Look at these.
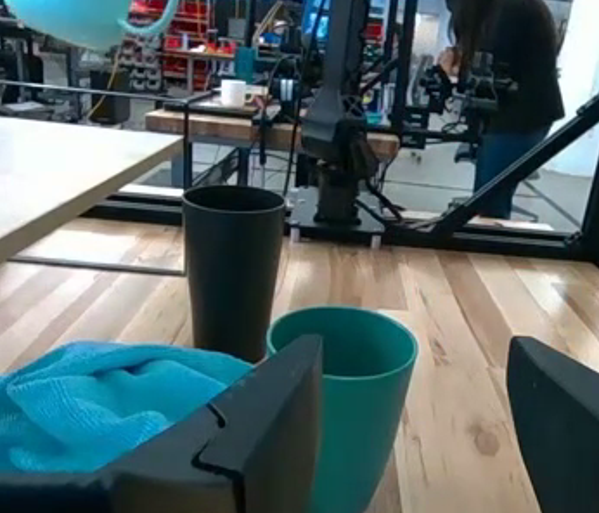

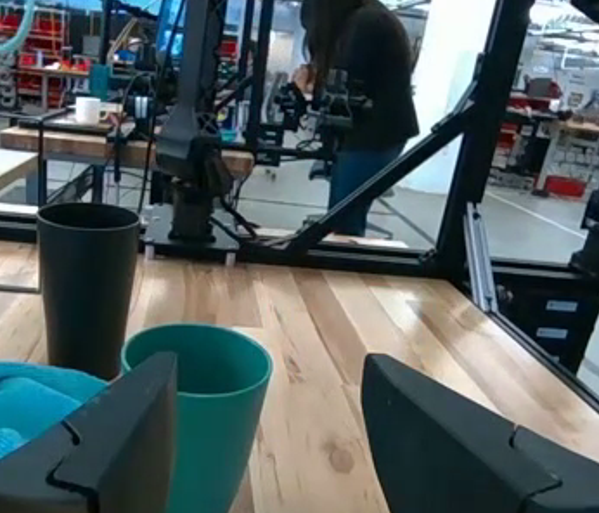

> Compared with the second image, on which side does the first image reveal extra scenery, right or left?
left
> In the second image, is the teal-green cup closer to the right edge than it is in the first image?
no
